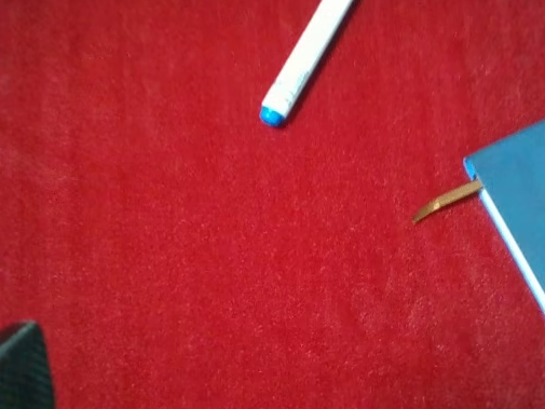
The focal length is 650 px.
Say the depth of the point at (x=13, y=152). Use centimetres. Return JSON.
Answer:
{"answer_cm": 39.2}
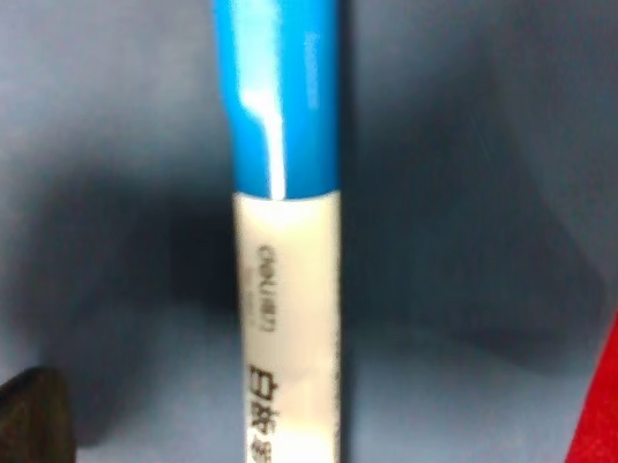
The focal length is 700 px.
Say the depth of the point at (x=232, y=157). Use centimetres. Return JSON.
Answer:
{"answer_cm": 11.4}
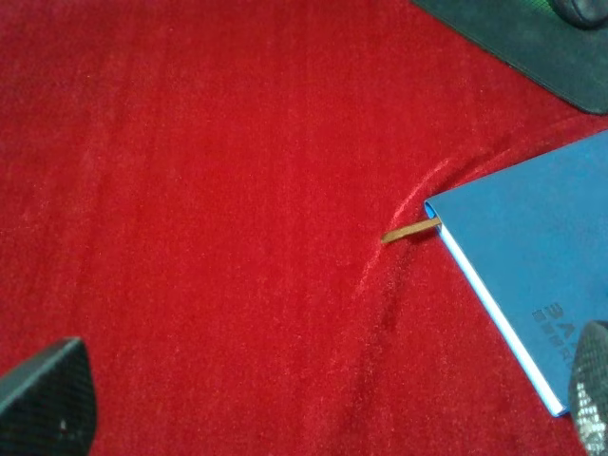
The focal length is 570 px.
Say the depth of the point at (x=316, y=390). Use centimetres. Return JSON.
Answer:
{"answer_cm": 32.8}
